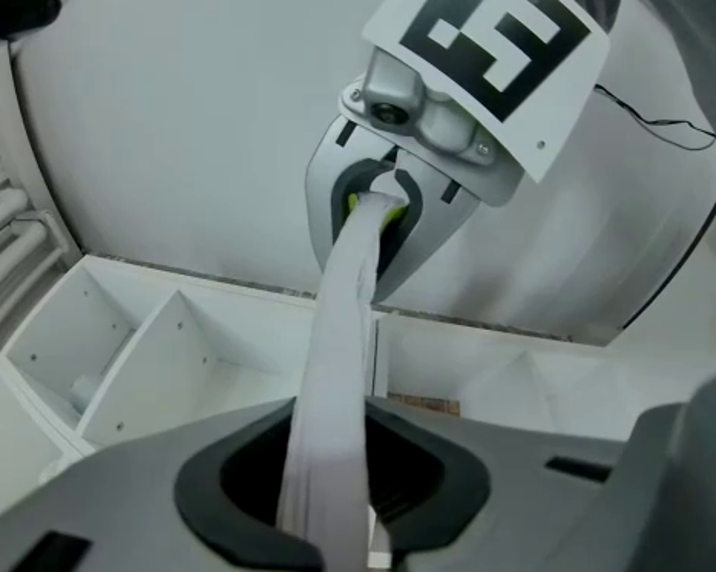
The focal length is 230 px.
- How far is the spot at pixel x=509, y=365 from me, looking through this camera?
- It's about 38.4 cm away.
- depth from camera for the spot at pixel x=407, y=267
- That's 14.0 cm.
- Depth of the spot at pixel x=209, y=335 from the viewer?
- Approximately 36.6 cm.
- Say which is more distant from the camera: the spot at pixel x=117, y=266 or the spot at pixel x=325, y=149.
- The spot at pixel x=117, y=266 is further away.
- Identify the one closer to the camera: the spot at pixel x=200, y=327 or the spot at pixel x=347, y=111.
- Going with the spot at pixel x=347, y=111.
